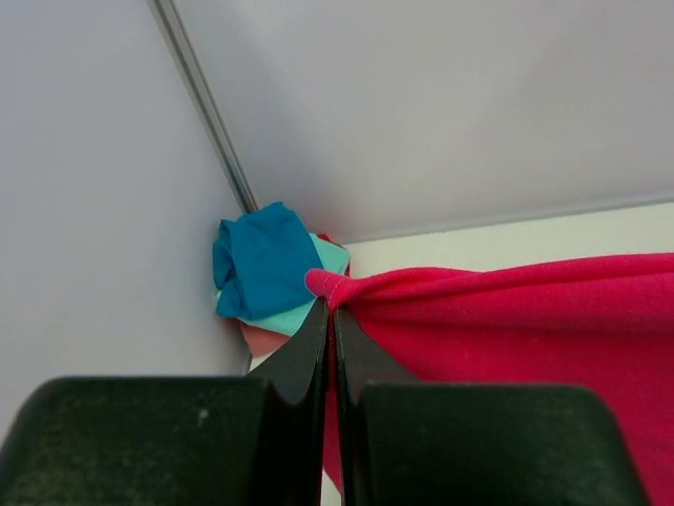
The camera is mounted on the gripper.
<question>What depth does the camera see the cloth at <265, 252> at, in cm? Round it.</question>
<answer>71 centimeters.</answer>
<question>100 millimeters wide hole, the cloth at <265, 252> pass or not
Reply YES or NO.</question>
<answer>NO.</answer>
